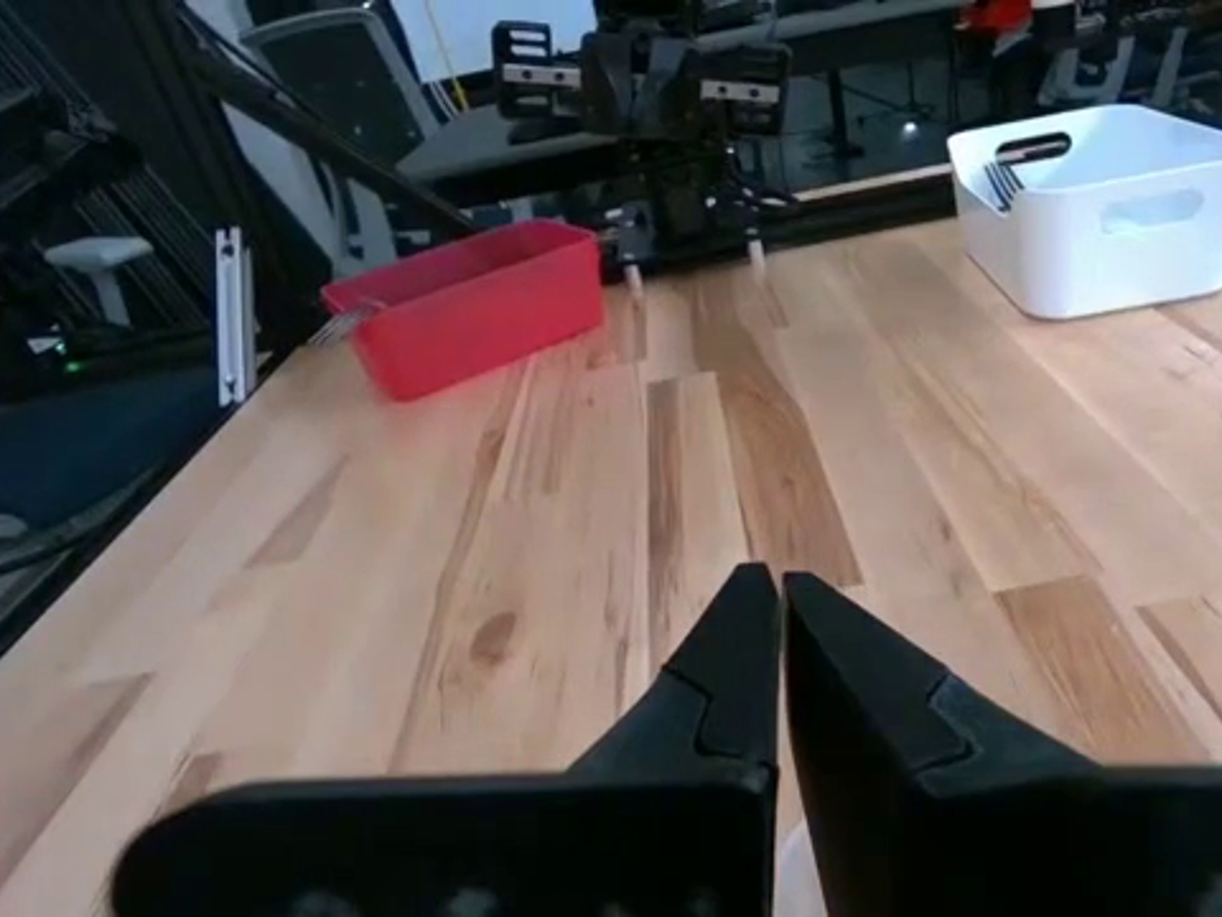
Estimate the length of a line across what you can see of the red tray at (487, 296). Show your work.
Real size ≈ 17.8 cm
Edge pixels: (358, 346), (597, 264)
Size in the image = sqrt((597 - 358)^2 + (346 - 264)^2) = 253 px
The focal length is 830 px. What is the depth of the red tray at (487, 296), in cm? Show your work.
Distance = focal length * real size / size in the image = 830 * 17.8 / 253 = 58.4 cm
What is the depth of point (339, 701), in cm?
32.5
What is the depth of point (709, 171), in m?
0.704
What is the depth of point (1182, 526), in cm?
32.8
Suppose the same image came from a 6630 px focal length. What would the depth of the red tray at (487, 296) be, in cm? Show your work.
Distance = focal length * real size / size in the image = 6630 * 17.8 / 253 = 466.5 cm
